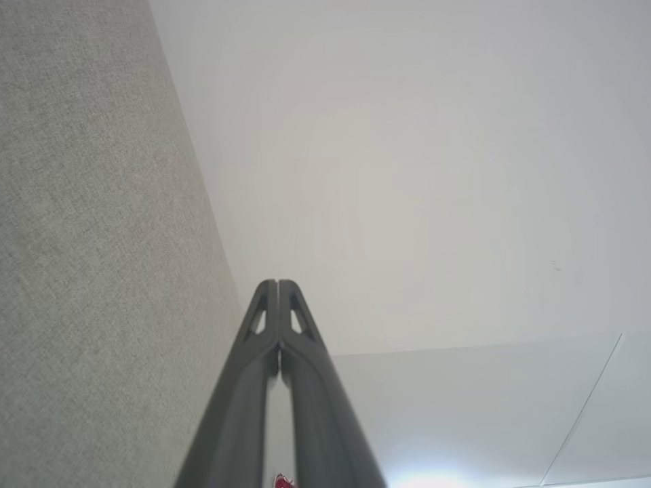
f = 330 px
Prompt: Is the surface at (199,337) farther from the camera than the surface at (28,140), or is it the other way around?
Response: the surface at (199,337)

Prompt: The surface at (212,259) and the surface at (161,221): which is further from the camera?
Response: the surface at (212,259)

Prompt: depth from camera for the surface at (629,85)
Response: around 480 millimeters

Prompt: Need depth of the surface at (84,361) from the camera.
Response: around 169 millimeters

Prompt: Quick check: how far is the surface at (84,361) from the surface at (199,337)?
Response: around 147 millimeters

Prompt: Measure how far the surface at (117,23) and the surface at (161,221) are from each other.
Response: around 160 millimeters

